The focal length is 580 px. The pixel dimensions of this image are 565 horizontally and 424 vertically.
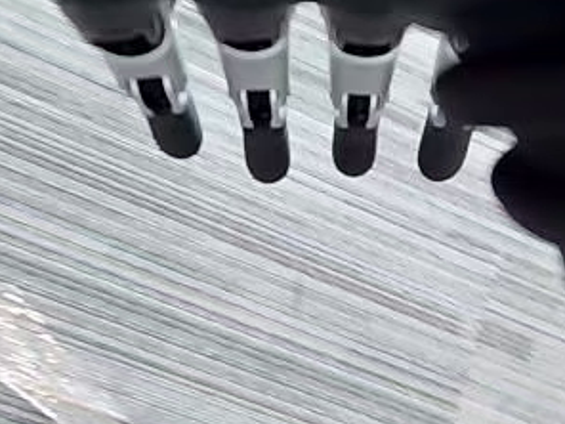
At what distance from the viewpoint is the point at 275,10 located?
110 mm

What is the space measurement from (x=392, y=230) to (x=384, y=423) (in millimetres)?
220

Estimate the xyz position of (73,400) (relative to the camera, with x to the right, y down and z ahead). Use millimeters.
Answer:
(-197, 179, 562)

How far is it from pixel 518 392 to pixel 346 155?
0.58 metres

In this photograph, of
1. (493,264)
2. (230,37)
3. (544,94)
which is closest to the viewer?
(544,94)

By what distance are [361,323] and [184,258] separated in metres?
0.21

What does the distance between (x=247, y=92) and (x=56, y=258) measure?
0.49 metres

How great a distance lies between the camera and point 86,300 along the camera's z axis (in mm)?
589

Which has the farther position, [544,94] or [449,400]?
[449,400]

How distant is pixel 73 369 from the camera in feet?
1.87

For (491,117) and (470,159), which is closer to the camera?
(491,117)

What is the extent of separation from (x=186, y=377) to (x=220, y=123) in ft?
0.92

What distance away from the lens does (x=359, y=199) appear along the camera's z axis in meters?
0.68

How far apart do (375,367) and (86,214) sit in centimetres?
34.6

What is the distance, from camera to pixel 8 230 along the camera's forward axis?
0.59 m

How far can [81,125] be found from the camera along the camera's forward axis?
2.088 feet

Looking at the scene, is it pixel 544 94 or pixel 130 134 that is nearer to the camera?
pixel 544 94

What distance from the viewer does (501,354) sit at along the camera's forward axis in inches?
26.16

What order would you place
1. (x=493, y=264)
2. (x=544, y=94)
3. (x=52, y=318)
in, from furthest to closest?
(x=493, y=264) > (x=52, y=318) > (x=544, y=94)

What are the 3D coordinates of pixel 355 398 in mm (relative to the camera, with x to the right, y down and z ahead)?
(81, 203, 617)

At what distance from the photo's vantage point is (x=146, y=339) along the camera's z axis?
0.59 metres

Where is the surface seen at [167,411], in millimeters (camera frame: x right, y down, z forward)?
(-113, 198, 575)

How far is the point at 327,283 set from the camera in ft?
2.12
